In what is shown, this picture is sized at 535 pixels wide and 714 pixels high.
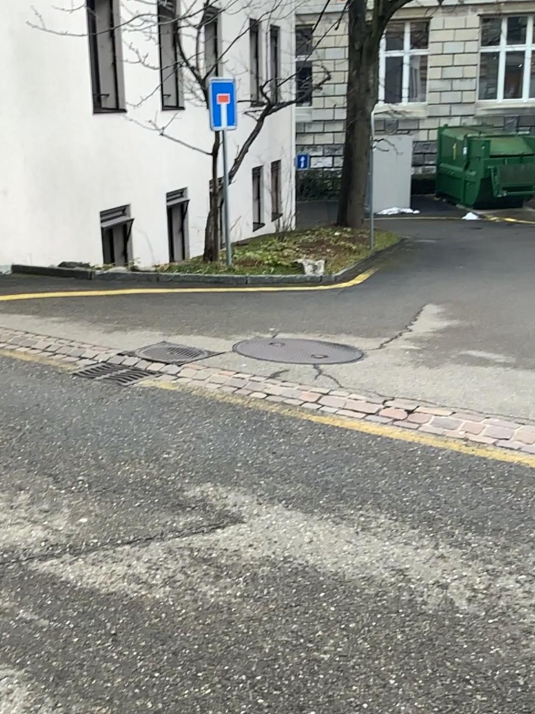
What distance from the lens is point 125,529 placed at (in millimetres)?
3670

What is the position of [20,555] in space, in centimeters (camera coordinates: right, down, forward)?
(-93, 75, 342)

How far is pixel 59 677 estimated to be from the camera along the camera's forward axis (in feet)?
8.79

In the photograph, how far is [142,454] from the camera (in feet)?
14.6

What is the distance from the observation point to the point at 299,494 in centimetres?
404

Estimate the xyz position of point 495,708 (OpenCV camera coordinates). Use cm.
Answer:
(65, 100, 264)

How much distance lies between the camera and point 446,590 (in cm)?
328

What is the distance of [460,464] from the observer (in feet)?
14.6

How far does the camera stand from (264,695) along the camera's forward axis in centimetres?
265

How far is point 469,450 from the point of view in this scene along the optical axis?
15.2 ft

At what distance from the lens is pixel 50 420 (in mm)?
4871

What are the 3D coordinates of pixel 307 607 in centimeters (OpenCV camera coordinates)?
(14, 85, 313)
